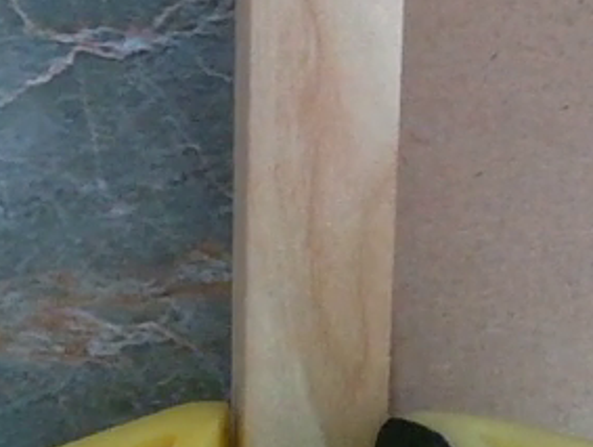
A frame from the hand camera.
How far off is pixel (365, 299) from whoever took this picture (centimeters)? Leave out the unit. 9.2
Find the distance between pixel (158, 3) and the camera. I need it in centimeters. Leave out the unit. 8.9
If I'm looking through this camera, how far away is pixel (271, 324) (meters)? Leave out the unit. 0.088
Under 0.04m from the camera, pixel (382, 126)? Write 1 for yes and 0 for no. 0
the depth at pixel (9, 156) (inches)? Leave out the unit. 3.5
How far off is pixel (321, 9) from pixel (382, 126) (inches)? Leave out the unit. 0.6
